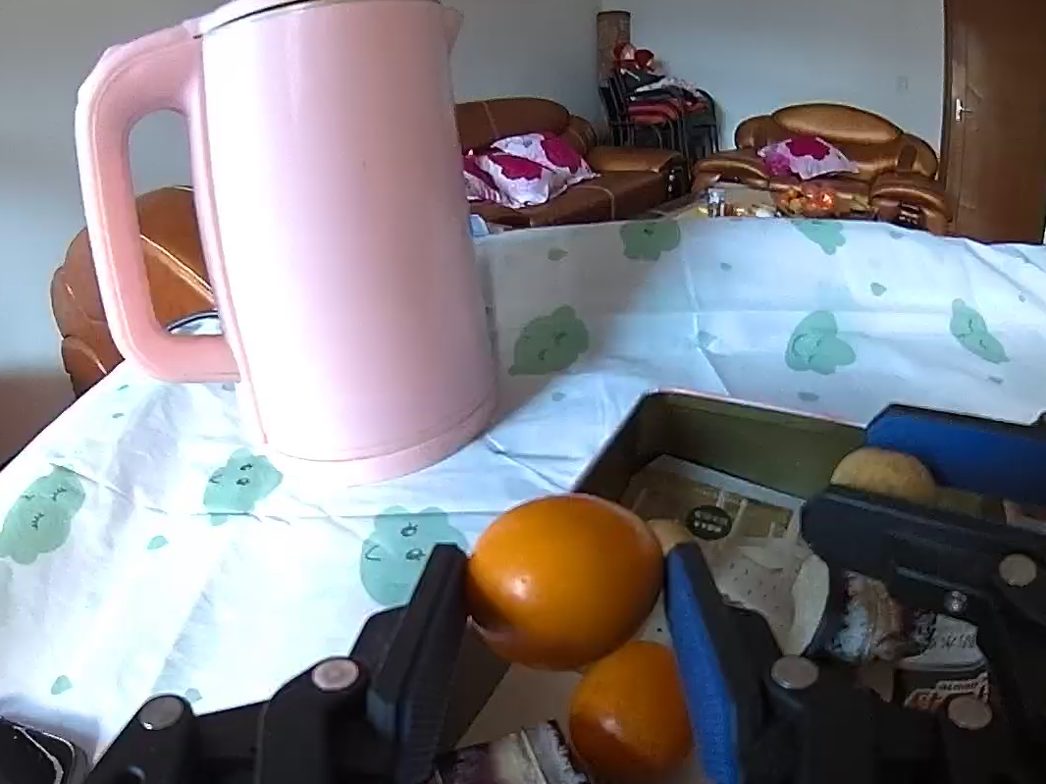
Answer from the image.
The orange at [563, 571] vs the pink kettle: smaller in real life is the orange.
the location of the orange at [563, 571] relative to the pink kettle at [313, 93], in camera left/right, up/down, forward/back: 0.099 metres to the right, 0.153 metres down and 0.093 metres back
Vertical direction of the white cloth at [117, 567] from the pink kettle in the frame: down
Moving the white cloth at [117, 567] over to the pink kettle requires a horizontal shift in the frame to the right.
Pushing the orange at [563, 571] to the white cloth at [117, 567] moves it, in depth from the camera, farther
